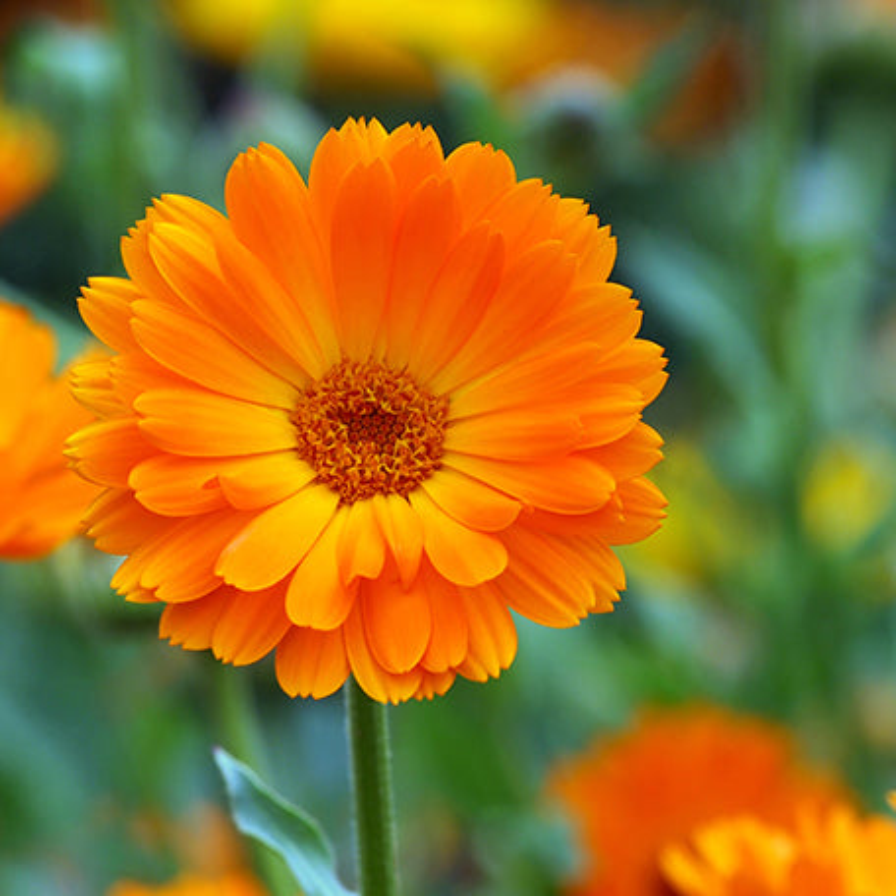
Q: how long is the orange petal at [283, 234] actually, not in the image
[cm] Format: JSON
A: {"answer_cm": 2.4}
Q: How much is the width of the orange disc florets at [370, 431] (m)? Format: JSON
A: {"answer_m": 0.018}
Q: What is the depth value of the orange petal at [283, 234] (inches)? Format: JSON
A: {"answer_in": 9.6}
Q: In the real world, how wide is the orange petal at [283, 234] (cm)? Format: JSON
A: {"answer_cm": 0.7}
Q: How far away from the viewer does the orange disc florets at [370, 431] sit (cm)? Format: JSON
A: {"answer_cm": 26.6}
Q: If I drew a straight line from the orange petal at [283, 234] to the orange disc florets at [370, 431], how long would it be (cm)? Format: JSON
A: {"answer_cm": 3.1}
